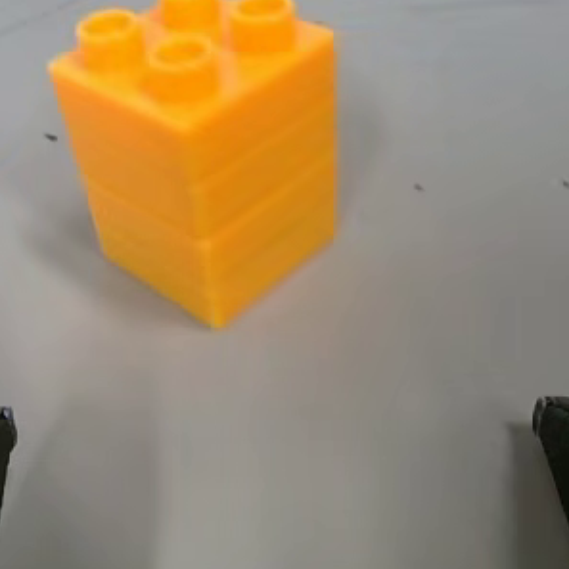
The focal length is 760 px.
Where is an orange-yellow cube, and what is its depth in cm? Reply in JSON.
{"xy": [196, 100], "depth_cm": 9.6}
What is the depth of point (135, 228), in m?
0.12
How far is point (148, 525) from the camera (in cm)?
9.8
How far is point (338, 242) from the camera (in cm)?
12.9
